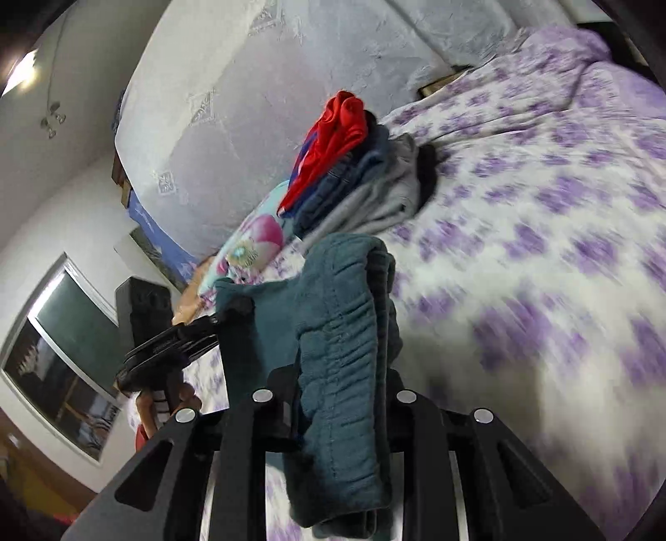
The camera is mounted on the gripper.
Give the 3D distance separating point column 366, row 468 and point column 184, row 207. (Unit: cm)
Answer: approximately 133.2 cm
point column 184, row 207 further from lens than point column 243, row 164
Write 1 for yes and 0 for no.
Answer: 1
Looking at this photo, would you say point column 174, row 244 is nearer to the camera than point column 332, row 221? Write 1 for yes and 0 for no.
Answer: 0
